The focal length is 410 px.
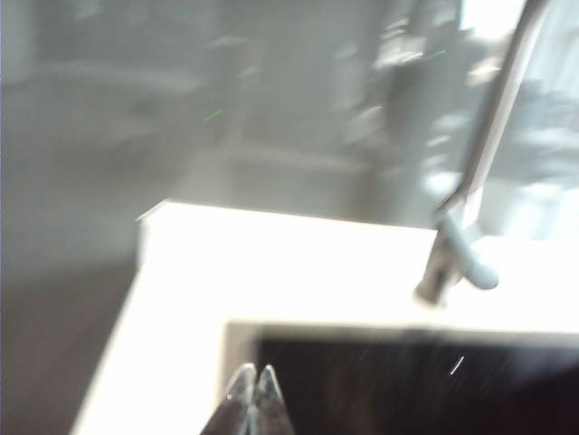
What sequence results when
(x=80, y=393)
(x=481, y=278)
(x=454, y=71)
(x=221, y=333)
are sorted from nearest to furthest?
(x=221, y=333) < (x=481, y=278) < (x=454, y=71) < (x=80, y=393)

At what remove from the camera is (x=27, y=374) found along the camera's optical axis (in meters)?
0.531

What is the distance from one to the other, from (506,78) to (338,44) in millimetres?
177

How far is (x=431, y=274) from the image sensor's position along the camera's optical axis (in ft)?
1.539

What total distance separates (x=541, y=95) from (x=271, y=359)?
45.3 cm

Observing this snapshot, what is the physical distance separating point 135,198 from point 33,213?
11.2 cm

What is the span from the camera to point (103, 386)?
296 mm

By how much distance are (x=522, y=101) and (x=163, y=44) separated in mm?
429

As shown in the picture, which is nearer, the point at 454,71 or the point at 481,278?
the point at 481,278

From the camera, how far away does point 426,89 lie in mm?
489

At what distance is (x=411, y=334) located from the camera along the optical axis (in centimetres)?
41.6

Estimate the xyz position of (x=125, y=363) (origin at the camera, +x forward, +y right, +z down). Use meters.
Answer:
(0.319, -0.133, 0.112)

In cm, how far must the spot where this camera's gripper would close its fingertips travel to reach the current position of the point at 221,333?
28.8

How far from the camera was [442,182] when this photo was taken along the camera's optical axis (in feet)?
1.741

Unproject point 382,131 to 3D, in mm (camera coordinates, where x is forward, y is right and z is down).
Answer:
(499, 103, -105)

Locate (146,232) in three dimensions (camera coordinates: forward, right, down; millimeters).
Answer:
(495, -182, 17)

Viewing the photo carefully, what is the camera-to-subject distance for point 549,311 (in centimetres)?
52.8

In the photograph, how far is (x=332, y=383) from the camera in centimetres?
40.2

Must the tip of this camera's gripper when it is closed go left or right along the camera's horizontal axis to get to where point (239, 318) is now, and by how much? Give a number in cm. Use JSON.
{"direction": "left", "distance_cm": 4.7}

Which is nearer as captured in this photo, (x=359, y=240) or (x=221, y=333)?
(x=221, y=333)

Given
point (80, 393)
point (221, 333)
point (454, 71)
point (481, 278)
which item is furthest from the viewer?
point (80, 393)

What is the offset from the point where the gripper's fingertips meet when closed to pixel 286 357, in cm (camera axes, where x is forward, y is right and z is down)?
(28.9, -0.1, 9.2)

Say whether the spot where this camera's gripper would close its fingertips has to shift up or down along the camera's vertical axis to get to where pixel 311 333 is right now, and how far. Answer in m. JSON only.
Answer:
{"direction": "down", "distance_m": 0.071}

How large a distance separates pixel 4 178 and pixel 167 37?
0.774 ft

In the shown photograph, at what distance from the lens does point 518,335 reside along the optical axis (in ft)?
1.478

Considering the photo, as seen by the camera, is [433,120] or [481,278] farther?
[433,120]

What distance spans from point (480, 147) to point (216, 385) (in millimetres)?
341
